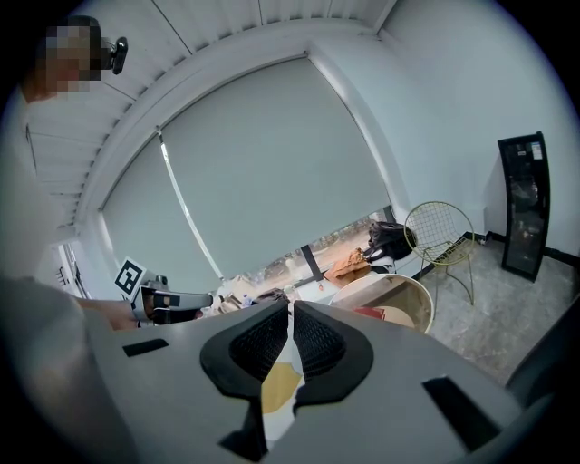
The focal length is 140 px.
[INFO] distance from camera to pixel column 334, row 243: 143 centimeters
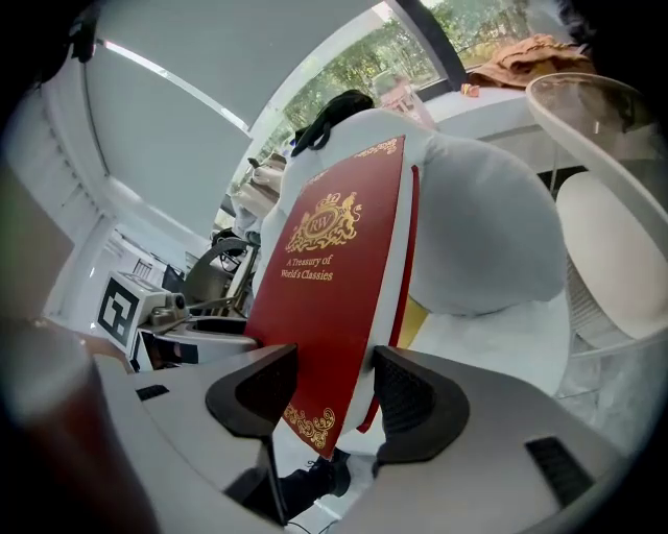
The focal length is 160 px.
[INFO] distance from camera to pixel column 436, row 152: 17 centimeters
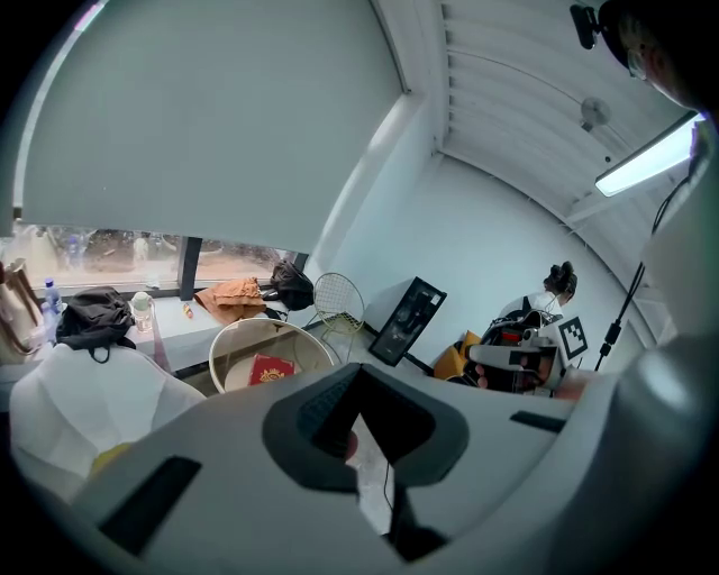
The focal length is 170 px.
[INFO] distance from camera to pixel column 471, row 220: 186 centimeters
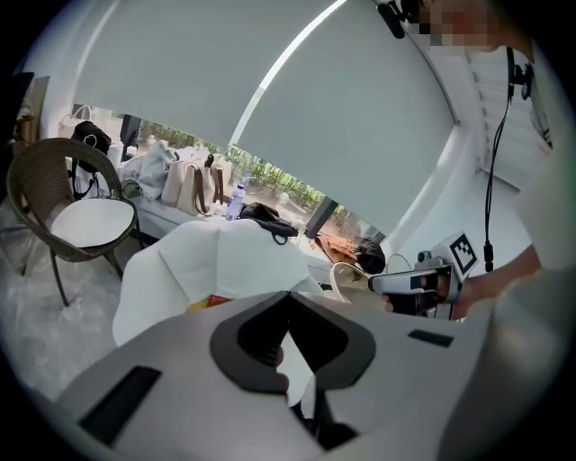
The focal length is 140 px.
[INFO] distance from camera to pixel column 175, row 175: 50 centimeters
